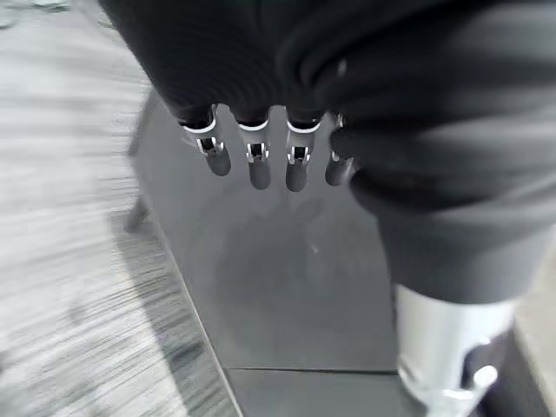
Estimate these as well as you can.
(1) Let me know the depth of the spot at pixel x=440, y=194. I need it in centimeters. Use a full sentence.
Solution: The spot at pixel x=440, y=194 has a depth from the camera of 5.6 cm.
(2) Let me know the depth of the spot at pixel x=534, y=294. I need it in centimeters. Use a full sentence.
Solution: The spot at pixel x=534, y=294 has a depth from the camera of 13.4 cm.
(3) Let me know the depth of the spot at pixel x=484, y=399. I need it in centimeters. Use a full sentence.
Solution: The spot at pixel x=484, y=399 has a depth from the camera of 16.1 cm.
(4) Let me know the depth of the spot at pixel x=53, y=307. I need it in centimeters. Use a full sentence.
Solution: The spot at pixel x=53, y=307 has a depth from the camera of 45.2 cm.
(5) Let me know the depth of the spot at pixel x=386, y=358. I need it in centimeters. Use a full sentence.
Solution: The spot at pixel x=386, y=358 has a depth from the camera of 21.0 cm.
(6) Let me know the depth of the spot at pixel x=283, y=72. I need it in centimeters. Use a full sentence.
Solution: The spot at pixel x=283, y=72 has a depth from the camera of 6.4 cm.
